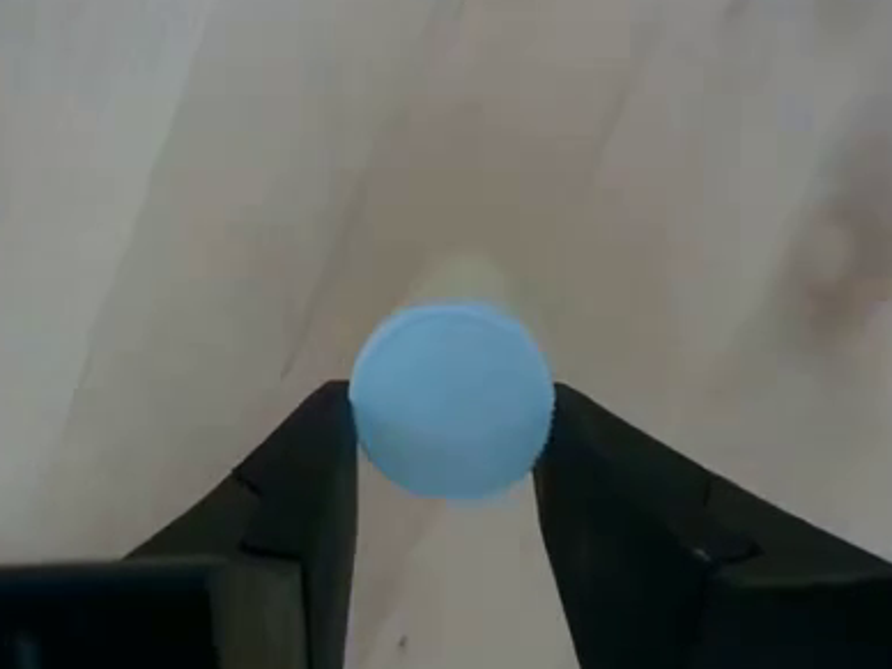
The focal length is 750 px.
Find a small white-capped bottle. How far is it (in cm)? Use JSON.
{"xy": [447, 396], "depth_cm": 9.5}
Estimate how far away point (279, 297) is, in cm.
18.0
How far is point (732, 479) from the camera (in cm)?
17.9
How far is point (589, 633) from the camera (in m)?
0.08
